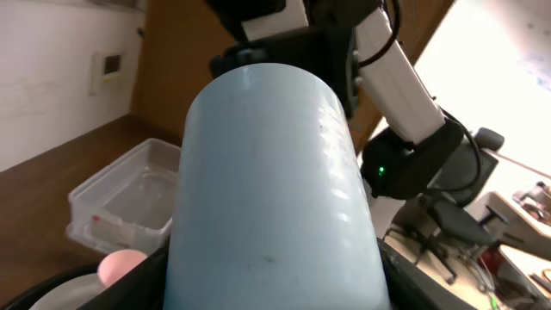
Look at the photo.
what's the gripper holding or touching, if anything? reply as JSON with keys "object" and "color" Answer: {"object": "smooth rounded object, possibly a cup or container", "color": "pale grey-blue"}
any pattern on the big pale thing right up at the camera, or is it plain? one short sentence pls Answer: It's plain, with a smooth surface and a few shiny highlights.
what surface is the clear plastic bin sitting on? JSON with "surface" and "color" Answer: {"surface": "tabletop", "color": "dark brown"}
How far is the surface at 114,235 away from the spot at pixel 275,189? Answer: 56.2 cm
